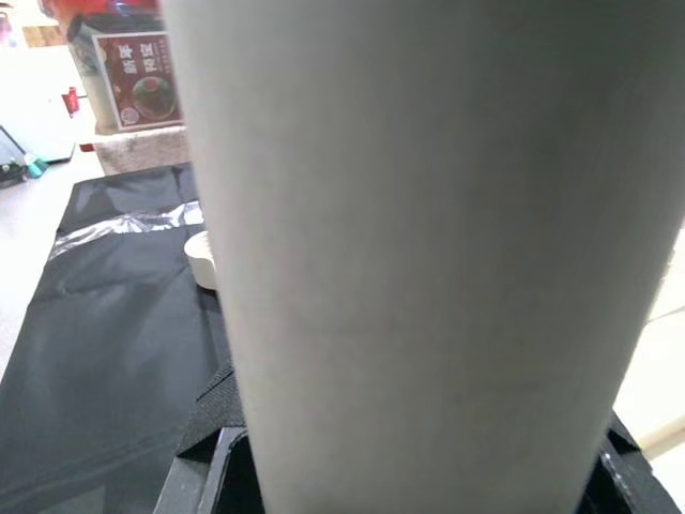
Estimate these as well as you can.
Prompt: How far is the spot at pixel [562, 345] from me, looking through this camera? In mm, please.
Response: approximately 48 mm

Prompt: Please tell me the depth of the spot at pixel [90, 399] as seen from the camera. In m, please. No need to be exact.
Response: approximately 0.25 m

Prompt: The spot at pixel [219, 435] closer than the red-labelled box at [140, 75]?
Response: yep

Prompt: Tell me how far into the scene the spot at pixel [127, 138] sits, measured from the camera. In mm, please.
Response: approximately 867 mm

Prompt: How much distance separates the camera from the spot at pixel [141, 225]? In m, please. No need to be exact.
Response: approximately 0.46 m

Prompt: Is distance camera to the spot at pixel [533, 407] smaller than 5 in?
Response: yep

